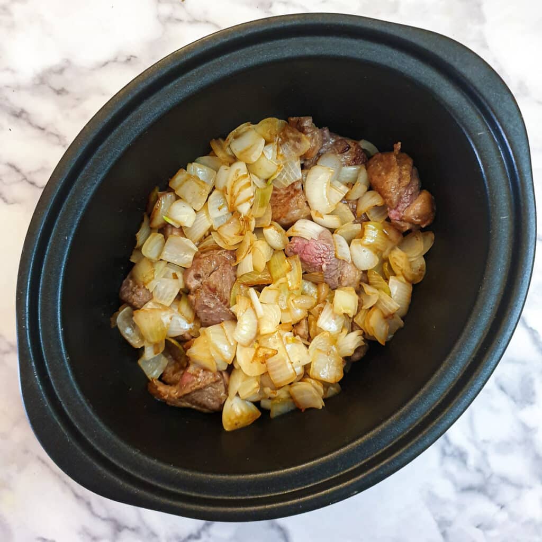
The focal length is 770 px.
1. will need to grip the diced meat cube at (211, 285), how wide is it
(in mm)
My estimate is 29 mm.
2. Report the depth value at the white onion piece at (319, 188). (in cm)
Depth: 47 cm.
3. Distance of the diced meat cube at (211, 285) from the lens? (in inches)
18 in, roughly.
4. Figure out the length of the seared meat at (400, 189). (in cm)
Best guess, 5 cm.
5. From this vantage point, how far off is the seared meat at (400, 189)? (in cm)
It's about 46 cm away.
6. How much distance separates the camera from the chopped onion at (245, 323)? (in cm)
Approximately 45 cm.
